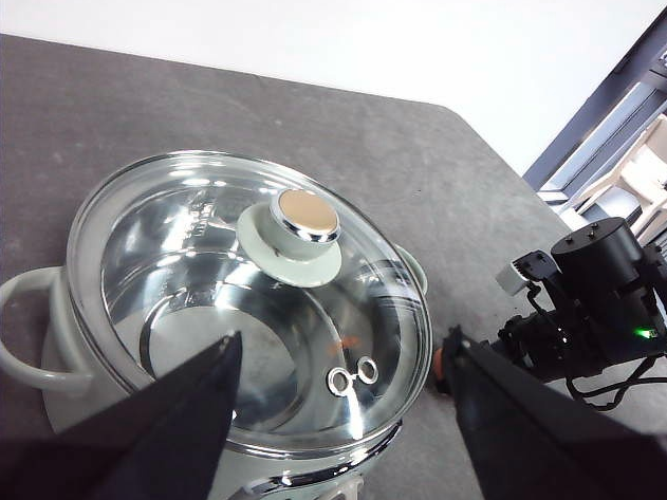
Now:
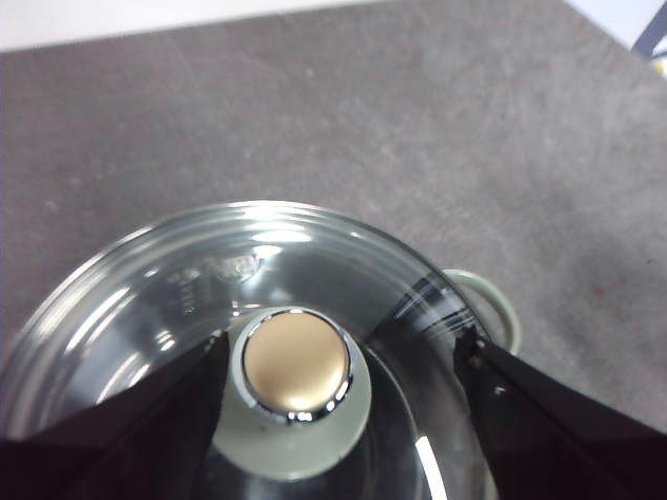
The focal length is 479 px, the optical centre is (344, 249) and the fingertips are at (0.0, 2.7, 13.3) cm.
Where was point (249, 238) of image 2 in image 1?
[263, 181]
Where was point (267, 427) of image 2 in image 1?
[280, 252]
